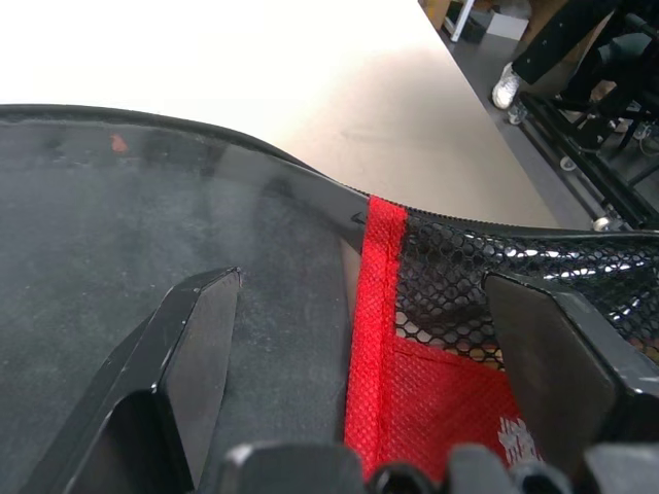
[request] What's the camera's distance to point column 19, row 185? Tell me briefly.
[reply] About 0.132 m.
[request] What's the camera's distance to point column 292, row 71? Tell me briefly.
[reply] About 0.238 m.
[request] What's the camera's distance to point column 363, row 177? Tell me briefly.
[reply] About 0.181 m.
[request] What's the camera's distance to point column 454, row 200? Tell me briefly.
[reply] About 0.182 m.
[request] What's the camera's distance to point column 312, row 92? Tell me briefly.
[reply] About 0.226 m.
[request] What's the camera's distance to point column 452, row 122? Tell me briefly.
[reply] About 0.232 m.
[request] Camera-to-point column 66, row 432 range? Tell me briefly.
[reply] It's about 0.054 m away.
